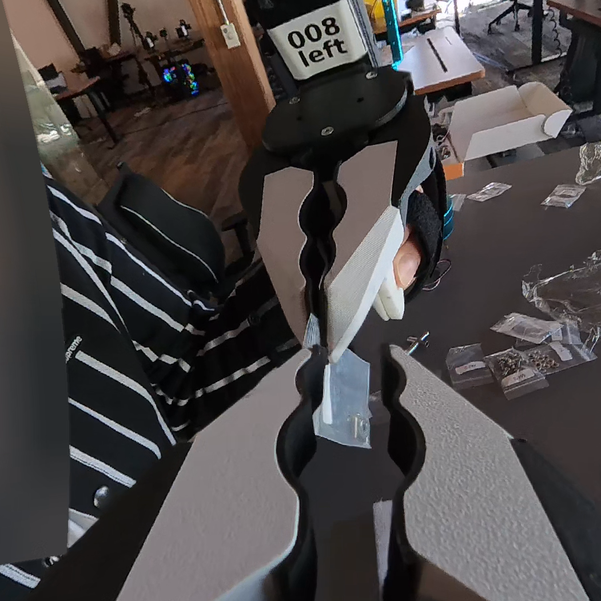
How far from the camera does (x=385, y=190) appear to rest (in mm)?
187

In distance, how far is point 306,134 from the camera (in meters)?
0.230

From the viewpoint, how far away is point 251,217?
0.210 meters

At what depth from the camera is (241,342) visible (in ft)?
1.536

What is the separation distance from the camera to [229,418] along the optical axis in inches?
3.98

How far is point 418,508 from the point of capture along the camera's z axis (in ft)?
0.235

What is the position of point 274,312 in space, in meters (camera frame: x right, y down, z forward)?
(-0.021, 0.016, 0.433)

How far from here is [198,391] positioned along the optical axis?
425mm

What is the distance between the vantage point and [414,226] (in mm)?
199

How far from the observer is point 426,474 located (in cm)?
7.9

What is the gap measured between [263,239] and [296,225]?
0.014 metres

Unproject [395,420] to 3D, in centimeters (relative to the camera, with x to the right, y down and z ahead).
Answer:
(2.2, 2.8, 10.0)

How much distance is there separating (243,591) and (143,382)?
13.69 inches

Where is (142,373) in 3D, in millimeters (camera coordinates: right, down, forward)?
(-128, 64, 394)
